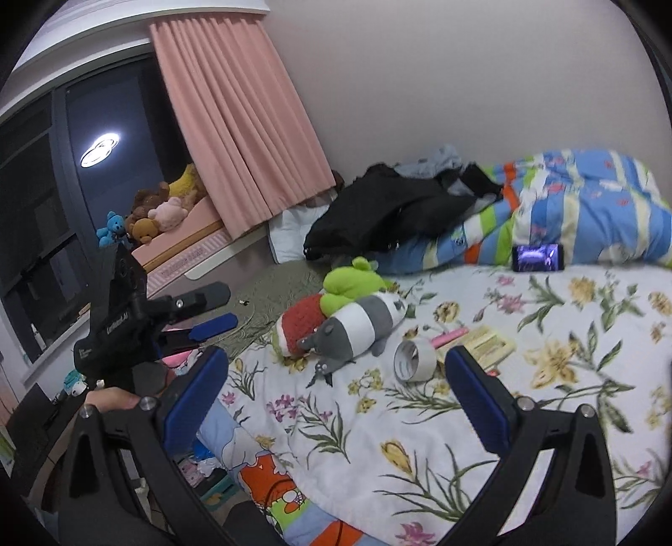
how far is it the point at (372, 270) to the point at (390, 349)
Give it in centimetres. 24.1 centimetres
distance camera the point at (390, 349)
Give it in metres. 0.570 metres
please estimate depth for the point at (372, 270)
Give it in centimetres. 72.4 centimetres
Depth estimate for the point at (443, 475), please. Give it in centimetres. 25.9 centimetres
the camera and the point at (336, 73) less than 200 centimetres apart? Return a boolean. true
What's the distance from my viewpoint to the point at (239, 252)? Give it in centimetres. 122.5 centimetres
